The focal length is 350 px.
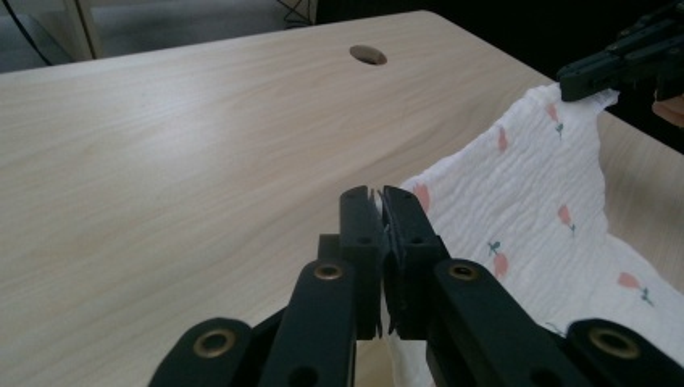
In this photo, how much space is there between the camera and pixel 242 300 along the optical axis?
19.8 centimetres

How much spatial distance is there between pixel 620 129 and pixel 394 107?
12.90 inches

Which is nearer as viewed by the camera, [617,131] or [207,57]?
[207,57]

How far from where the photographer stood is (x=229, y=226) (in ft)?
0.751

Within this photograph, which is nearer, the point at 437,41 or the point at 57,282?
the point at 57,282

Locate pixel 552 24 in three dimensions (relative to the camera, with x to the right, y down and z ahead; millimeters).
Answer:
(482, -388, 796)

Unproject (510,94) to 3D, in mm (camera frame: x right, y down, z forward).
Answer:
(221, -131, 458)

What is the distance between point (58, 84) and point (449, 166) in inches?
12.17

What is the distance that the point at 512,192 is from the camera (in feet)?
0.802

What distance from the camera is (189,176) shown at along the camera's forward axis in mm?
249

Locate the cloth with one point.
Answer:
(518, 200)

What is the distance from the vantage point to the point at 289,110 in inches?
12.88

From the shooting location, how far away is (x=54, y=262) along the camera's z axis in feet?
0.619

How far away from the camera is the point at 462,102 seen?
41.2 cm

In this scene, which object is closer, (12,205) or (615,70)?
(12,205)

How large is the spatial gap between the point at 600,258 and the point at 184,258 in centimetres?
30.9

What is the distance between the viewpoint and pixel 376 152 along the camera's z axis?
314 mm
